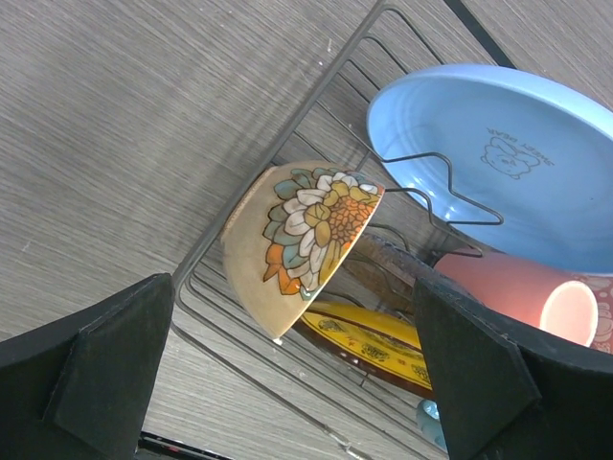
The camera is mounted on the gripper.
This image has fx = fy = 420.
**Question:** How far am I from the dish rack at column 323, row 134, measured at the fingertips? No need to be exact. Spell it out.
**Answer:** Twenty-one centimetres

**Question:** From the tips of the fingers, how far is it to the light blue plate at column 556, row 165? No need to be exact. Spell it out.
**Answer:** Twenty centimetres

